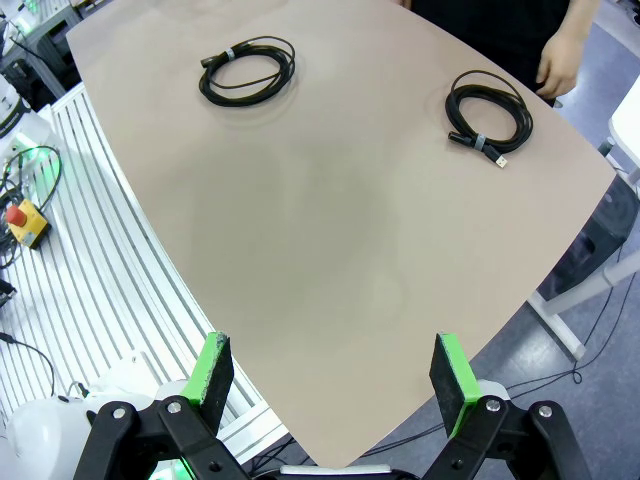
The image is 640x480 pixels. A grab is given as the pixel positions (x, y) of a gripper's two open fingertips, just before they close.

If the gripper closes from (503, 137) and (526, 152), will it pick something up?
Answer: Yes

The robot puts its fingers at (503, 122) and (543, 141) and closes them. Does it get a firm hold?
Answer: Yes

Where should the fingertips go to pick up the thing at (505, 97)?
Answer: [[511, 126], [535, 139]]

